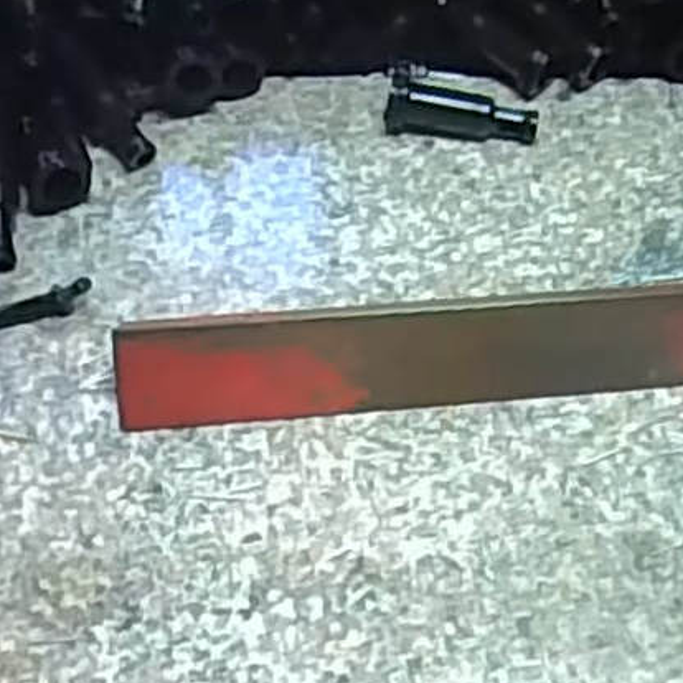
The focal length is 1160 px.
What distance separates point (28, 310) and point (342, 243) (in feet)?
0.407

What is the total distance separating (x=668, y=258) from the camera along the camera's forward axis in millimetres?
473

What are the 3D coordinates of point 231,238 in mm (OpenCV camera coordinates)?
(-44, -42, 487)

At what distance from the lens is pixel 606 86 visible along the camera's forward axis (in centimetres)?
54.8

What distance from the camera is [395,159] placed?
0.514 meters

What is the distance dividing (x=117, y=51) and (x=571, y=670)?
33.3cm

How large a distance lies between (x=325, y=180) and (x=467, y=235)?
0.068m

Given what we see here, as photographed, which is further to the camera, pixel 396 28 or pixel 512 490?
pixel 396 28

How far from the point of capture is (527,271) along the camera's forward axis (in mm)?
470

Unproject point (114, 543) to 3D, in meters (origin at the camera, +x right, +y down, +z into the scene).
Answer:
(-0.074, 0.067, 0.397)

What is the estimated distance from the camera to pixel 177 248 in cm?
48.3

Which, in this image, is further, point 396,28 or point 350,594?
point 396,28

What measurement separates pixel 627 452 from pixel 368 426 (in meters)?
0.094

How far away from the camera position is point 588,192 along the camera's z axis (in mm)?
500

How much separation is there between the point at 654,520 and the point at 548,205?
15.8cm

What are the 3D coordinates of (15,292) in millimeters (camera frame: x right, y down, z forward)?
(-125, -19, 469)

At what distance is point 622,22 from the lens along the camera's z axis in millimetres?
531

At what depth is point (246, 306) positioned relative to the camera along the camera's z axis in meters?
0.462

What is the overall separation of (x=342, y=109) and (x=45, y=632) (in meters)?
0.271

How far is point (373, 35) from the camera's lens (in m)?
0.552
